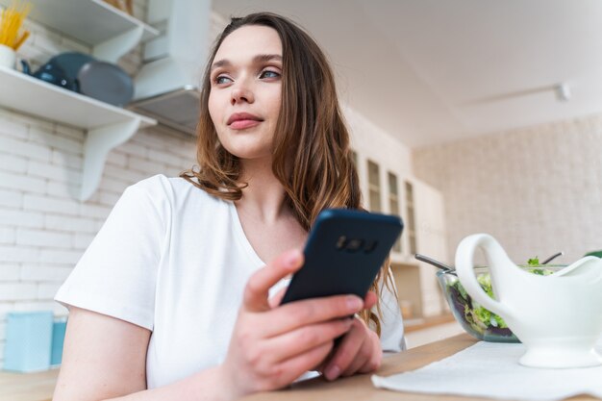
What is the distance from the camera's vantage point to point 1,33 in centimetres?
167

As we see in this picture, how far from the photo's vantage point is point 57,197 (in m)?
1.96

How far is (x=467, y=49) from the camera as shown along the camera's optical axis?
136 inches

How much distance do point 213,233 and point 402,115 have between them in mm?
4077

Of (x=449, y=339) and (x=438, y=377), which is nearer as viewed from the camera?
(x=438, y=377)

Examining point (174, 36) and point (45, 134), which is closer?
point (45, 134)

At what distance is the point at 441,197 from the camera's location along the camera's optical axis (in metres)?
5.53

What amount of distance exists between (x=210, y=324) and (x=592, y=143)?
515 centimetres

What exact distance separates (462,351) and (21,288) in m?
1.63

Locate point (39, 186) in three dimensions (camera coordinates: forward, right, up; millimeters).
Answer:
(1900, -1011, 56)

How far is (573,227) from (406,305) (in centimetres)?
191

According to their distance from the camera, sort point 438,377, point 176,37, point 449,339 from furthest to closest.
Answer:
1. point 176,37
2. point 449,339
3. point 438,377

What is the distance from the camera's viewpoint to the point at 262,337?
1.51 ft

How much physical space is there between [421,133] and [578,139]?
1.54 meters

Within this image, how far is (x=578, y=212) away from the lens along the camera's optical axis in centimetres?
486

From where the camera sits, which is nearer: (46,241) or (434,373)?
(434,373)

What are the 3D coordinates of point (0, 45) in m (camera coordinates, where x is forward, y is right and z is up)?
(1.63, -1.00, 0.51)

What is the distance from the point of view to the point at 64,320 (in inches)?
74.9

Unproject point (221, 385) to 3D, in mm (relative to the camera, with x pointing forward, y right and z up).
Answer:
(542, -88, -204)

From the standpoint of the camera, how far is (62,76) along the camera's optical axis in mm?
1788

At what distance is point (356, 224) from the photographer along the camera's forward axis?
16.5 inches

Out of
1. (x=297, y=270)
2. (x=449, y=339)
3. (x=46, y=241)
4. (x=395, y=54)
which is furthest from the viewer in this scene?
(x=395, y=54)

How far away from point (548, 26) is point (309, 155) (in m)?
2.87
